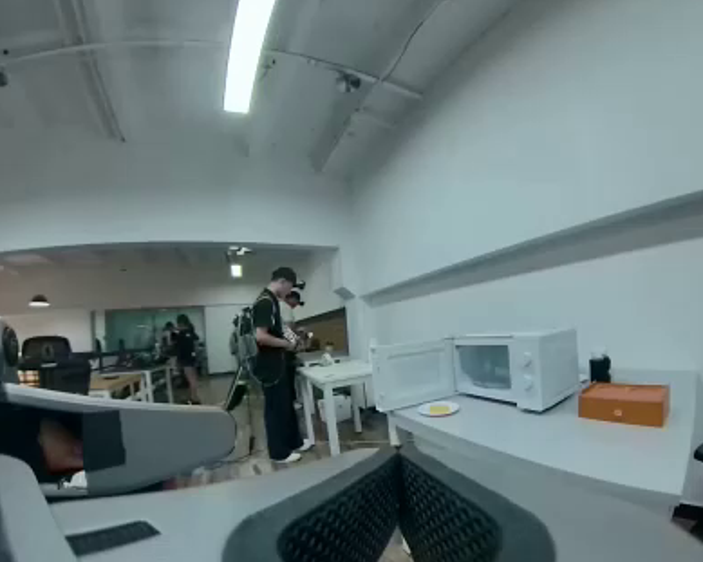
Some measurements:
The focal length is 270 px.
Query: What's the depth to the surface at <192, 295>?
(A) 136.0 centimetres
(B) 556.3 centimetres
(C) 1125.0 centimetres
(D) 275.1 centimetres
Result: (B)
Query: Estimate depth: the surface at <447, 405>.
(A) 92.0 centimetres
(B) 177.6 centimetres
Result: (A)
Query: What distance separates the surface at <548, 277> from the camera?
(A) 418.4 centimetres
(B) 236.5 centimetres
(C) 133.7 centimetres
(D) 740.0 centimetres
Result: (C)
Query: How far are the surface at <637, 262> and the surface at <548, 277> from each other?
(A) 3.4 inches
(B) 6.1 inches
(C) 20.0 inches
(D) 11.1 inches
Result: (C)
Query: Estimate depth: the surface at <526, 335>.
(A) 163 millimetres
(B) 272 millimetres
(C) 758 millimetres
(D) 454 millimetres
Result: (C)
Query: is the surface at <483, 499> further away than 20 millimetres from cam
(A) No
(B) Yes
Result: (B)
